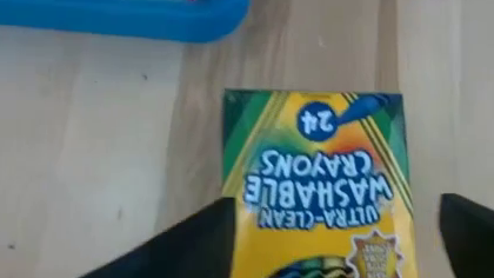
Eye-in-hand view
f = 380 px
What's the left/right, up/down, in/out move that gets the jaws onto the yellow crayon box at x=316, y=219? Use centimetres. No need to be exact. 1 left; 2 down; 2 forward
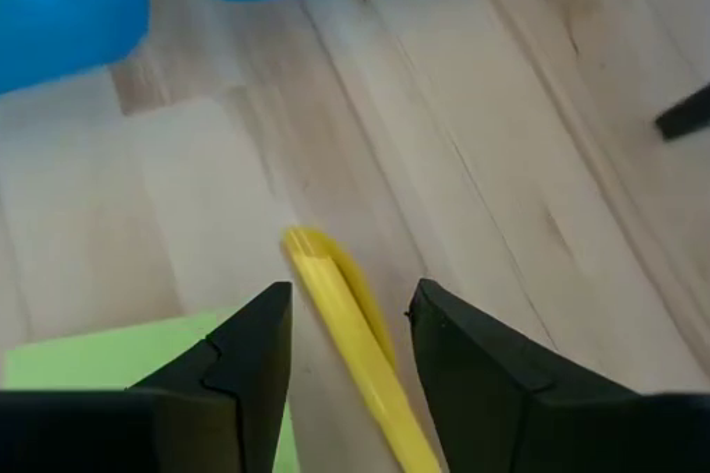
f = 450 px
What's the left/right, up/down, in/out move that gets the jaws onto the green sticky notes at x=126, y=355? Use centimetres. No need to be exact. 6 left; 3 down; 1 forward
